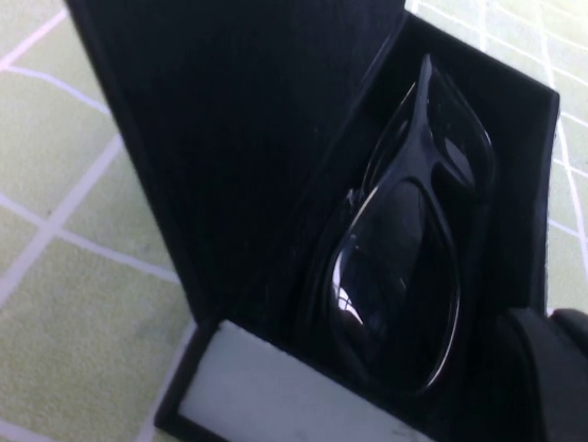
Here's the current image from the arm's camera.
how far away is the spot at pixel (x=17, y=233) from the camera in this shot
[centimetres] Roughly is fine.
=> approx. 15 centimetres
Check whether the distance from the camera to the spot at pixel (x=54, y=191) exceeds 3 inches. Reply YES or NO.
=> YES
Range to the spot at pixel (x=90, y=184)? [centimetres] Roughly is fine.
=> approx. 17 centimetres
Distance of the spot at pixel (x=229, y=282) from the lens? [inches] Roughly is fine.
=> approx. 5 inches
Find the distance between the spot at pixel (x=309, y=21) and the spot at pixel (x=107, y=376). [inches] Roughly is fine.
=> approx. 3 inches
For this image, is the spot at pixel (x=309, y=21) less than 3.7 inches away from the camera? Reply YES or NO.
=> NO
